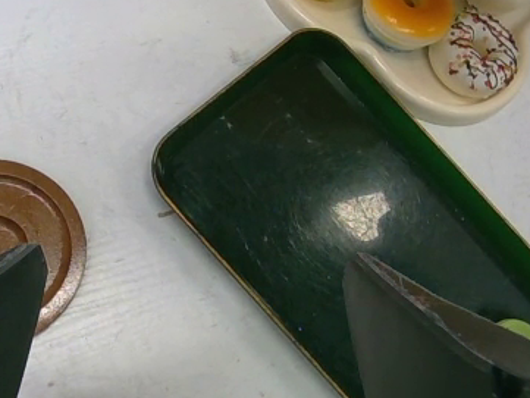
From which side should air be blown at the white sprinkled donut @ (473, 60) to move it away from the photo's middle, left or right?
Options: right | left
left
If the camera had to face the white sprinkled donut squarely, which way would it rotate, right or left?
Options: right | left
right
